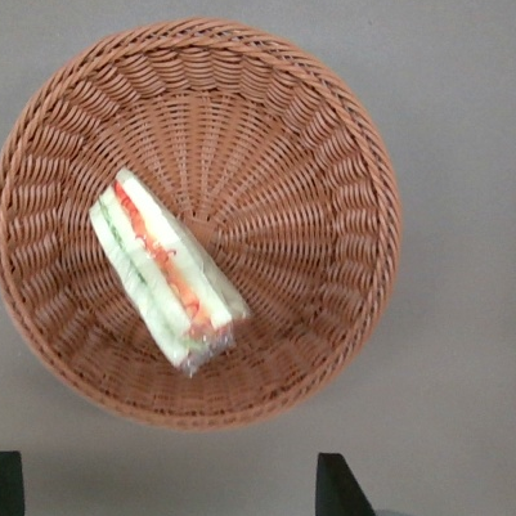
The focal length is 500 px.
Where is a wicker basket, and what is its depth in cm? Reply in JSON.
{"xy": [246, 133], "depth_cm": 37.2}
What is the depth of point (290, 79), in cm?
32.9
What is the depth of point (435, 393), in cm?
44.7
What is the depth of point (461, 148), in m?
0.389
